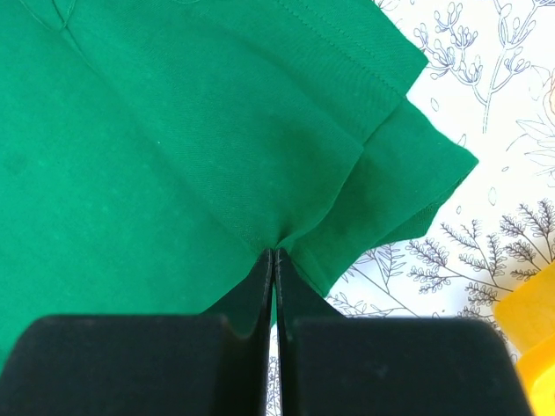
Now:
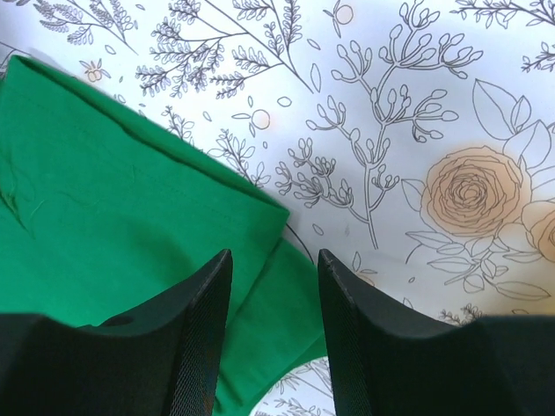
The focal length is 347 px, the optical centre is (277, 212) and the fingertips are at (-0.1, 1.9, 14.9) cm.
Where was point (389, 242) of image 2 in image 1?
[497, 127]
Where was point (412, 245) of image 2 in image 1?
[517, 134]
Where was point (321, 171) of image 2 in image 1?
[460, 41]
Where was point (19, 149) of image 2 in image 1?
out of view
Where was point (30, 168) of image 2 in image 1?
out of view
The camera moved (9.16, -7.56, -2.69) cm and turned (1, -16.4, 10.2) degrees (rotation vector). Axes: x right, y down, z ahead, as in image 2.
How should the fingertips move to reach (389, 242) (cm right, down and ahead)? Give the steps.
Same point in image 1: (497, 127)
Lens distortion: small
Without the rotation = (497, 127) rotated by (-1, 16.4, -10.2) degrees = (644, 54)
Shift in x = 644 − 389 = 255 px
Pixels from centre = 644 − 277 = 367 px
Depth = (focal length × move right − pixels from centre × move ahead) / shift = (347 × 9.16 − 367 × (-2.69)) / 255 = (3178.52 − (-987.23)) / 255 = 4165.75 / 255 = 16.3 cm
Right of the camera = (x − centre x) × depth / focal length = (389 − 277) × 16.3 / 347 = 5.3 cm
Down from the camera = (y − centre y) × depth / focal length = (242 − 212) × 16.3 / 347 = 1.4 cm
From the fingertips = (right, down, depth) − fingertips = (5.3, 1.4, 16.3) − (-0.1, 1.9, 14.9) = (5.4, -0.5, 1.4) cm
Is that point where the fingertips would close? no
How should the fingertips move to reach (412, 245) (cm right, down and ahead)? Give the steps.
Same point in image 1: (517, 134)
Lens distortion: small
Without the rotation = (517, 134) rotated by (-1, 16.4, -10.2) degrees = (678, 55)
Shift in x = 678 − 412 = 266 px
Pixels from centre = 678 − 277 = 401 px
Depth = (focal length × move right − pixels from centre × move ahead) / shift = (347 × 9.16 − 401 × (-2.69)) / 266 = (3178.52 − (-1078.69)) / 266 = 4257.21 / 266 = 16.0 cm
Right of the camera = (x − centre x) × depth / focal length = (412 − 277) × 16.0 / 347 = 6.2 cm
Down from the camera = (y − centre y) × depth / focal length = (245 − 212) × 16.0 / 347 = 1.5 cm
From the fingertips = (right, down, depth) − fingertips = (6.2, 1.5, 16.0) − (-0.1, 1.9, 14.9) = (6.3, -0.4, 1.1) cm
Is that point where the fingertips would close? no
